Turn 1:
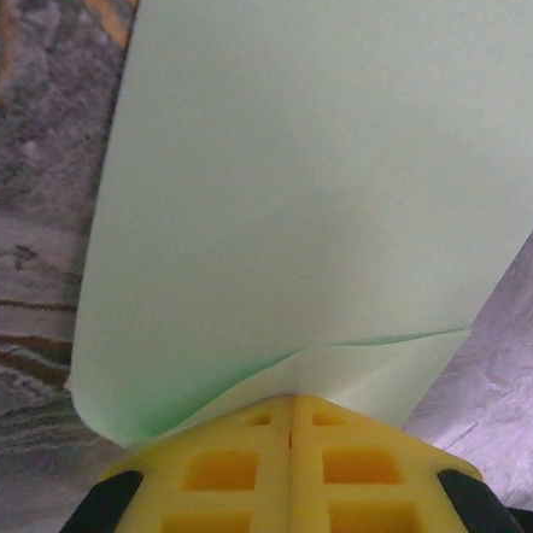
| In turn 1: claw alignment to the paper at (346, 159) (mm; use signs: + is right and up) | (8, 54) |
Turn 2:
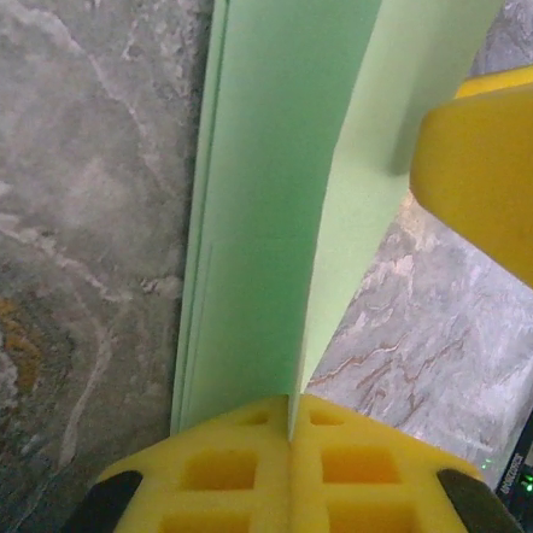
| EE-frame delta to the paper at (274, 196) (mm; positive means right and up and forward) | (-2, 44, 7) |
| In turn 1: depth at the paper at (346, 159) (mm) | 66 |
